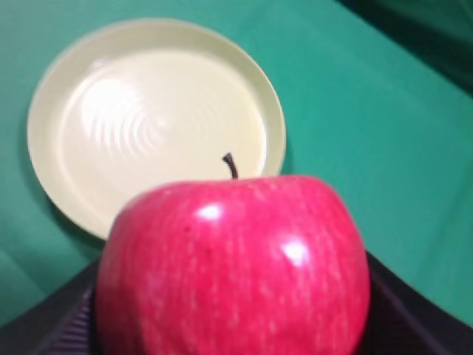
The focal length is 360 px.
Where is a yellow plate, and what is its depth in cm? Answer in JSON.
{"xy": [148, 126], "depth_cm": 28.4}
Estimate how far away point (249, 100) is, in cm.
30.1
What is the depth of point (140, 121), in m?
0.284
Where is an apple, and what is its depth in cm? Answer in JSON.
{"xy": [235, 266], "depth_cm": 7.1}
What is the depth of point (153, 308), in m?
0.070
